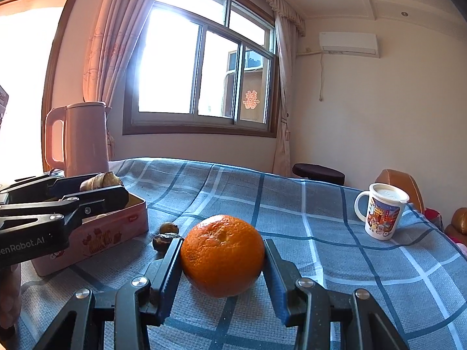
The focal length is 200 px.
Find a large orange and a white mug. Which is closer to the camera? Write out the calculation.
Large orange: at (222, 251), depth ≈ 9.1 cm
White mug: at (387, 200), depth ≈ 27.8 cm
Comparison: 9.1 < 27.8
Closer to the camera: large orange
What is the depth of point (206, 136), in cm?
162.3
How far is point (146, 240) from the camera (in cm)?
27.4
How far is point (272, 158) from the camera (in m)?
2.441
